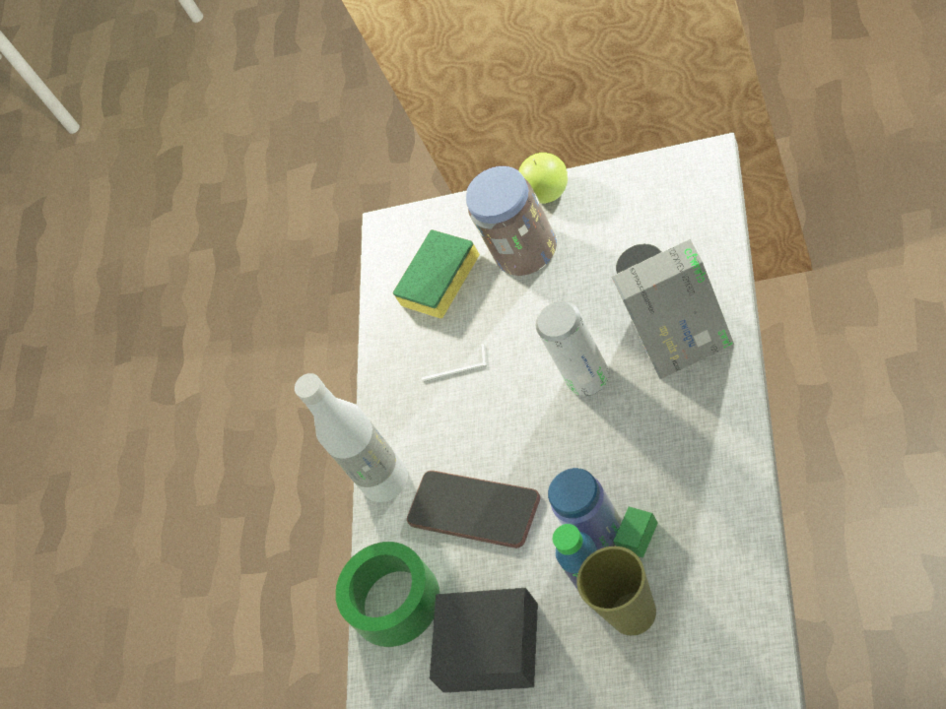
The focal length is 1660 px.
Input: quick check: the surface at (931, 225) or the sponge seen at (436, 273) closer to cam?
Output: the sponge seen at (436, 273)
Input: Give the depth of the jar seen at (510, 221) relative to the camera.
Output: approx. 6.5 feet
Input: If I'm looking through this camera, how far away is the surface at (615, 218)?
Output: approx. 6.8 feet
